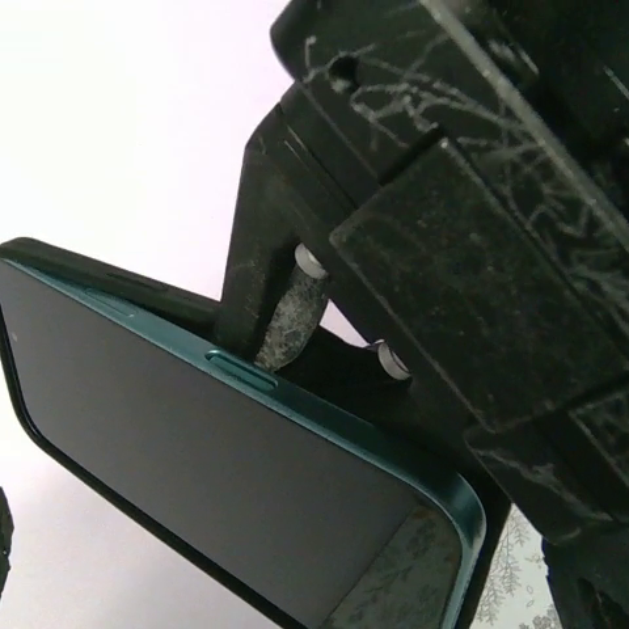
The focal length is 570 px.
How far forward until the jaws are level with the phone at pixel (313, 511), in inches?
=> 0.8 in
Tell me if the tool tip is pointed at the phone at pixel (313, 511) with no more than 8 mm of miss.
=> no
